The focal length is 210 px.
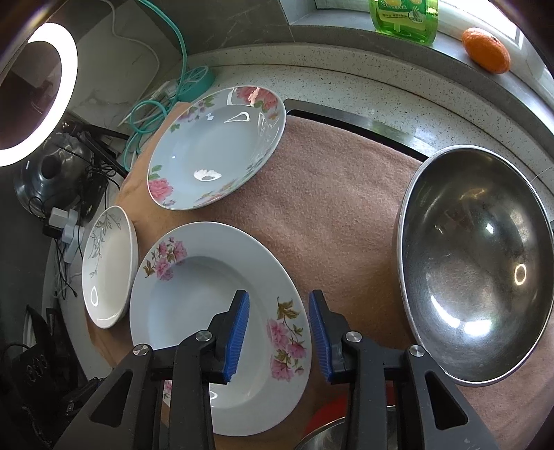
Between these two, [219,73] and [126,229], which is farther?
[219,73]

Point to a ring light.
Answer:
(37, 93)

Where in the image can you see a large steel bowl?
(474,262)

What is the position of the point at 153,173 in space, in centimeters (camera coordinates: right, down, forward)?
(-15.4, -8.2, 22.1)

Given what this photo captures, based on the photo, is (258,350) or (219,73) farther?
(219,73)

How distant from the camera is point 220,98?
230 millimetres

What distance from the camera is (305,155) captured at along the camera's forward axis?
19.8 centimetres

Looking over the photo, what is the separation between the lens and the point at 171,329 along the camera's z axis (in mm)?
193

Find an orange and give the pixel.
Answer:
(487, 50)

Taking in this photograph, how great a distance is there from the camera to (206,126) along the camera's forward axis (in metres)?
0.24

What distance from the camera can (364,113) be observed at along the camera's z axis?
0.23 meters

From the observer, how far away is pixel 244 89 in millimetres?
216

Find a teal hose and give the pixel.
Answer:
(183,56)

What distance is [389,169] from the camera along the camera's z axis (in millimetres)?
169

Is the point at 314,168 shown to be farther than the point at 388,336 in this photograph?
Yes

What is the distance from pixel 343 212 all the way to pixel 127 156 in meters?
0.45

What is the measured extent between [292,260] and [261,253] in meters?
0.03

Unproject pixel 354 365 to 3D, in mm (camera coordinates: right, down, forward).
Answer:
(27, 44, 62)

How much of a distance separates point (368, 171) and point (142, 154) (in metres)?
0.34

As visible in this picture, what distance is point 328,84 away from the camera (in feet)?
0.84

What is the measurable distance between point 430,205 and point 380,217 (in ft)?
0.19

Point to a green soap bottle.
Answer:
[403,17]
